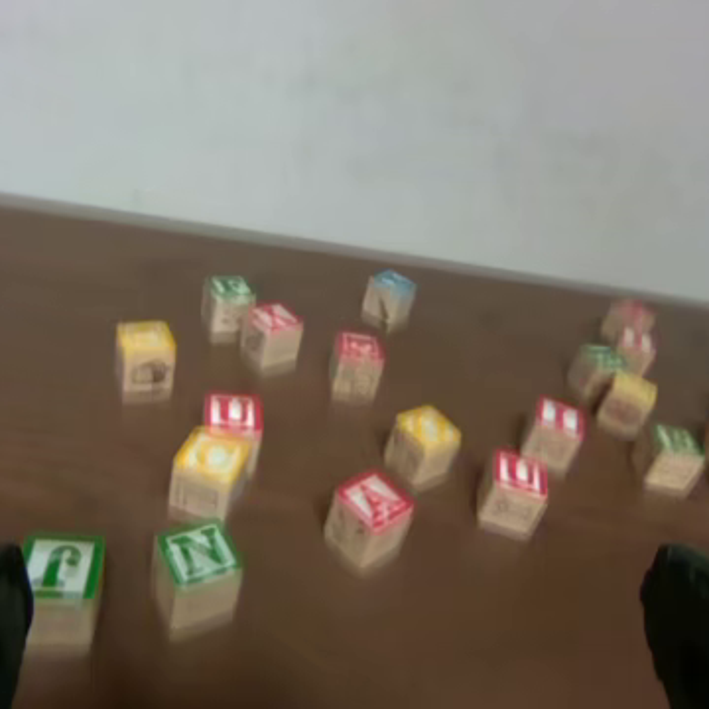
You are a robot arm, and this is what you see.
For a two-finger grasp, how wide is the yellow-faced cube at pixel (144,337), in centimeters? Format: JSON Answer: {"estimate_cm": 3.2}
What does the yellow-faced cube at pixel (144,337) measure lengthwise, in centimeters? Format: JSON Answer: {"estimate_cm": 4.8}
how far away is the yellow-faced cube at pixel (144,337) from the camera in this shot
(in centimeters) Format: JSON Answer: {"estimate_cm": 38.1}
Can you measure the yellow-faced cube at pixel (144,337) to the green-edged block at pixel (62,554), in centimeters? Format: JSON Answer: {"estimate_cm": 15.8}
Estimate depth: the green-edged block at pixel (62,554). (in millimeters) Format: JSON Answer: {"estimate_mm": 249}
